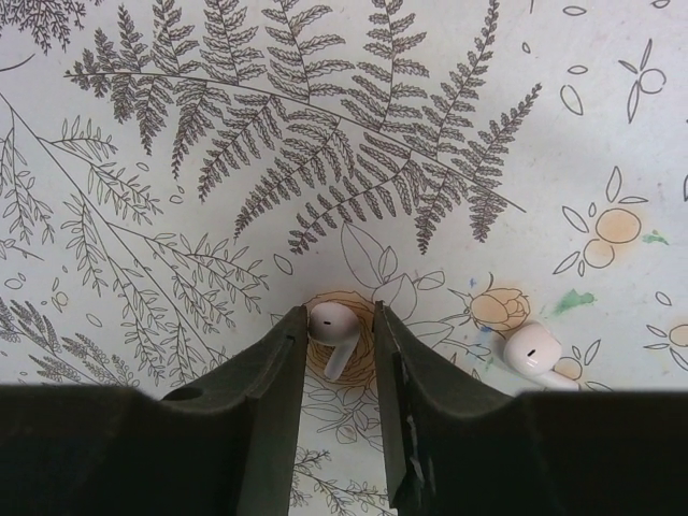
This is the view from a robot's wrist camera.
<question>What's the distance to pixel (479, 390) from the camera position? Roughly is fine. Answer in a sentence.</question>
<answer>In camera coordinates, pixel (479, 390) has a depth of 8 centimetres.</answer>
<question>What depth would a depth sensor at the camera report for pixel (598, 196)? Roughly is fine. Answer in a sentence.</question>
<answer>In camera coordinates, pixel (598, 196) has a depth of 13 centimetres.</answer>
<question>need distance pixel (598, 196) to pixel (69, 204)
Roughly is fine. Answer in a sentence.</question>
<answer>Pixel (598, 196) and pixel (69, 204) are 19 centimetres apart.</answer>
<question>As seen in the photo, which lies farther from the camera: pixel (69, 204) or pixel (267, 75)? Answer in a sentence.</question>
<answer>Seen from the camera, of pixel (69, 204) and pixel (267, 75) the further one is pixel (69, 204).</answer>
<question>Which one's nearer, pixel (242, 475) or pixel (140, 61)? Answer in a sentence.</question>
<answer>Out of pixel (242, 475) and pixel (140, 61), closest to the camera is pixel (242, 475).</answer>
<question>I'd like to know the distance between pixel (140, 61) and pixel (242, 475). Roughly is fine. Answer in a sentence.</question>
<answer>The distance from pixel (140, 61) to pixel (242, 475) is 14 centimetres.</answer>
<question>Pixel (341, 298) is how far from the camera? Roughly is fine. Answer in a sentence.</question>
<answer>The estimated depth of pixel (341, 298) from the camera is 15 centimetres.</answer>
